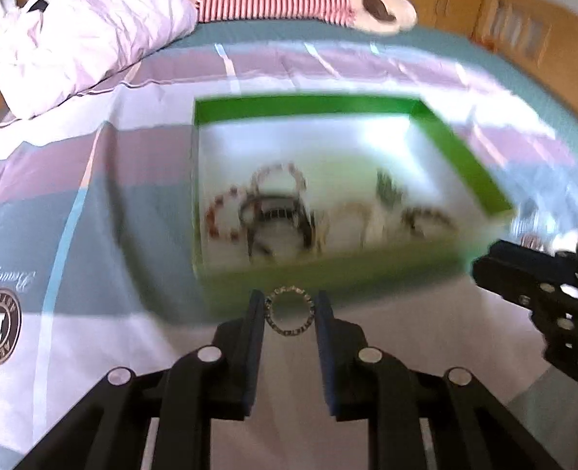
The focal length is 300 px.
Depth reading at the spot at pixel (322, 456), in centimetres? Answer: It's roughly 16.0 cm from the lens.
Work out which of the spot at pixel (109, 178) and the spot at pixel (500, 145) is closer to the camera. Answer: The spot at pixel (109, 178) is closer.
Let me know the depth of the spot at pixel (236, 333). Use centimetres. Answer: Approximately 9.3 cm.
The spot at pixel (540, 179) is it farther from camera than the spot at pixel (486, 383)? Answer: Yes.
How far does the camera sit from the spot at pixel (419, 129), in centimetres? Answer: About 34.1 cm.
